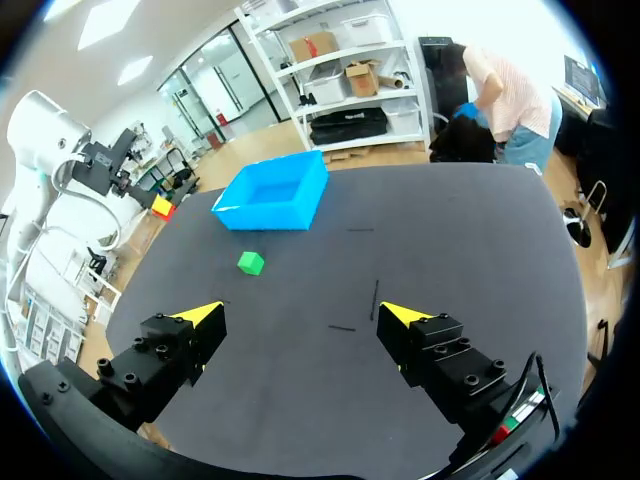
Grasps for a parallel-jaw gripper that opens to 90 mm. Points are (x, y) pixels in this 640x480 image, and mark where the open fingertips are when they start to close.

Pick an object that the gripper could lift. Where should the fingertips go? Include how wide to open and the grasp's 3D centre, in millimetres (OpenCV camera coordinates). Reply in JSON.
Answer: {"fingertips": [[243, 283], [264, 249]], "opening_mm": 76, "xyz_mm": [-100, 60, 374]}

